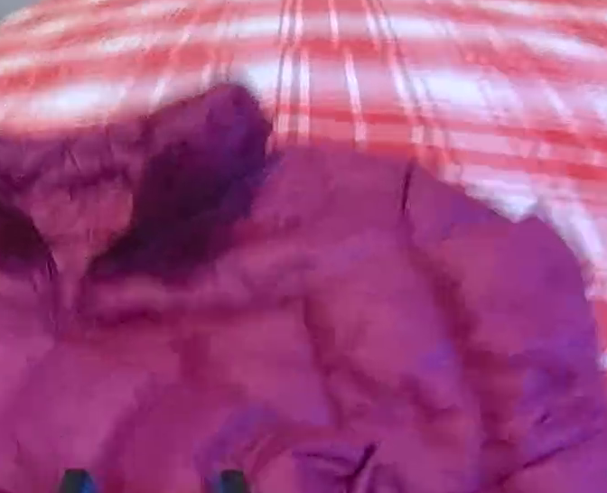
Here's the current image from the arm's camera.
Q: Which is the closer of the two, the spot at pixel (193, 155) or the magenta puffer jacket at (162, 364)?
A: magenta puffer jacket at (162, 364)
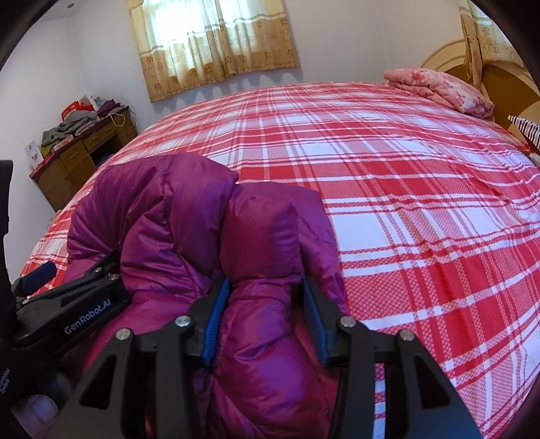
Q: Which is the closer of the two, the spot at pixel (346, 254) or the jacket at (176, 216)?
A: jacket at (176, 216)
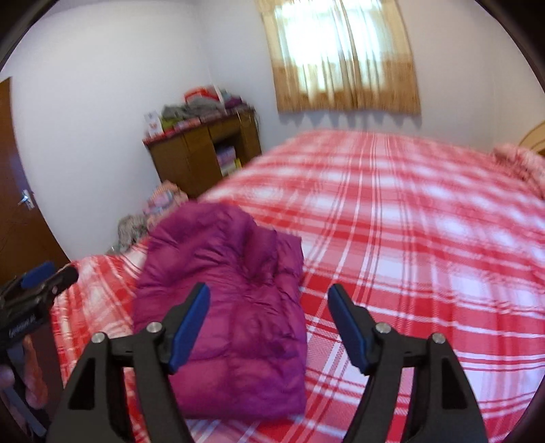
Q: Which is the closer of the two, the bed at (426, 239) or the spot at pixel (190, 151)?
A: bed at (426, 239)
